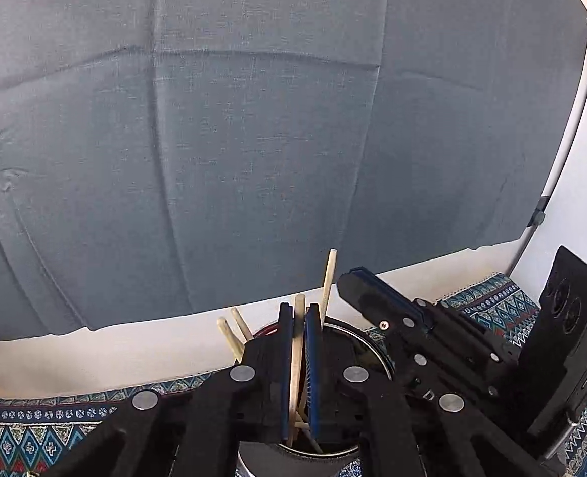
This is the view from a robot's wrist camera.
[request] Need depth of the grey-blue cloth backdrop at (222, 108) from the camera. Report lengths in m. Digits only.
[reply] 0.240
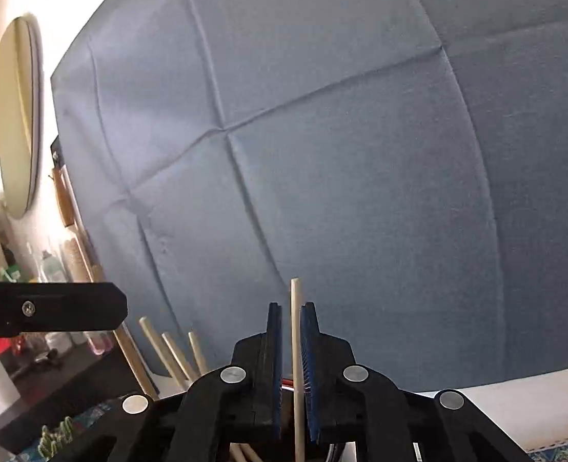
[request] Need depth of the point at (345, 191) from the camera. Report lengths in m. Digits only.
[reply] 0.252
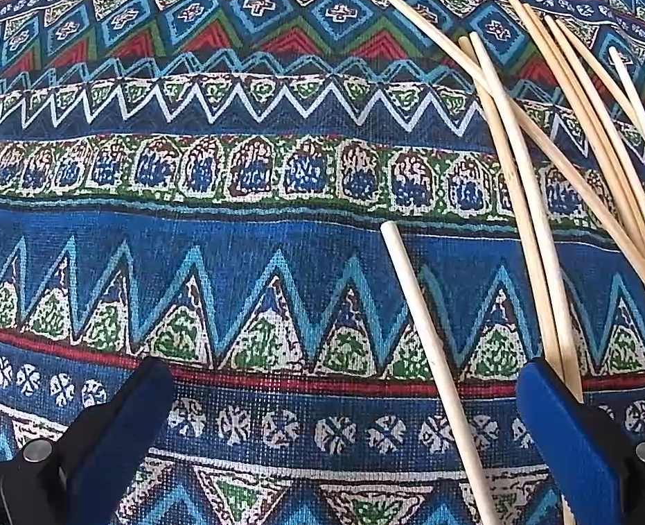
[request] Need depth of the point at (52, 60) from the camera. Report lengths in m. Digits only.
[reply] 0.164
